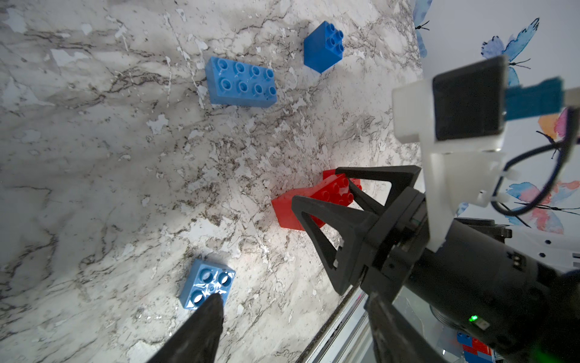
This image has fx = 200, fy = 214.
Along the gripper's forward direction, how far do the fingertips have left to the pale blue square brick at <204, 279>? ~2.1 inches.
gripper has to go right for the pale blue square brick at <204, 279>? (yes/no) No.
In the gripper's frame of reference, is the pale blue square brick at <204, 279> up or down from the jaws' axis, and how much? Down by 2.0 inches.
